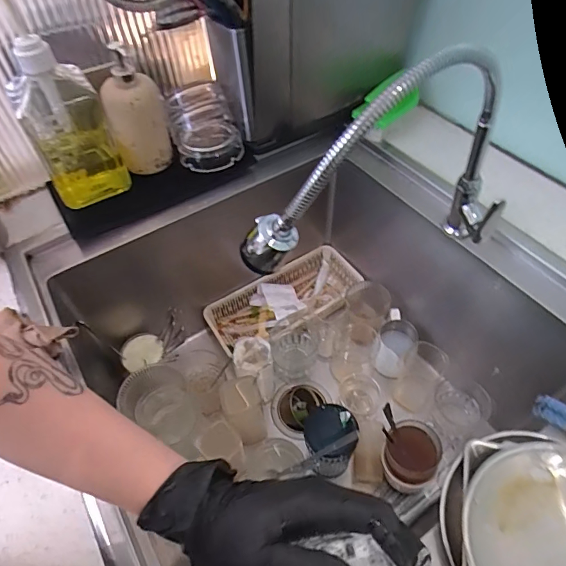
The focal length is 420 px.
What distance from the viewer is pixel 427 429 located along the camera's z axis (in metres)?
0.602

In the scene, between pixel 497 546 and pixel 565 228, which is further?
pixel 565 228

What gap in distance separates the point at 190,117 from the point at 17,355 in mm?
479

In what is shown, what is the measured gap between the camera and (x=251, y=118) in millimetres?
643

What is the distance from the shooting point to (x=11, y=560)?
35.5 cm

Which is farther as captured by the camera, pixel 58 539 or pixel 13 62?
pixel 13 62

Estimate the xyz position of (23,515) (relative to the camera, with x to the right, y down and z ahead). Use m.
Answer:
(-0.234, 0.210, 0.377)

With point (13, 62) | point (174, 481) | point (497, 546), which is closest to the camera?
point (174, 481)

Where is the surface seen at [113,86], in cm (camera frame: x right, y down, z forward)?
(-24.0, -27.8, 58.9)

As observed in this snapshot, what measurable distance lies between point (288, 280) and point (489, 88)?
53.3cm

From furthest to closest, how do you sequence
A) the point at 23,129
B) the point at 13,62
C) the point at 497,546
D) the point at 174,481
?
the point at 23,129
the point at 13,62
the point at 497,546
the point at 174,481

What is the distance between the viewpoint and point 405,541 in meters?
0.222

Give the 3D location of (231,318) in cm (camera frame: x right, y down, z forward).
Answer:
(-10.3, 7.1, 82.9)

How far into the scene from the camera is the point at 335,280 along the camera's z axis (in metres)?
0.880

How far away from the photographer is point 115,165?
24.70 inches

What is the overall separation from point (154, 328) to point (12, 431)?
454 millimetres

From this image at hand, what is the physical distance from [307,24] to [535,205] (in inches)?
16.28

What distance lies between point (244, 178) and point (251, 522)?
528 mm

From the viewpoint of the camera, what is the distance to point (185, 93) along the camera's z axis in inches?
25.18

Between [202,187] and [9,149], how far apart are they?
274 millimetres

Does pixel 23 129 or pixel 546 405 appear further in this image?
pixel 23 129

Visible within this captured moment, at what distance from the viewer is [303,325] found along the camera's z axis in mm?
772

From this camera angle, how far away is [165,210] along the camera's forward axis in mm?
630
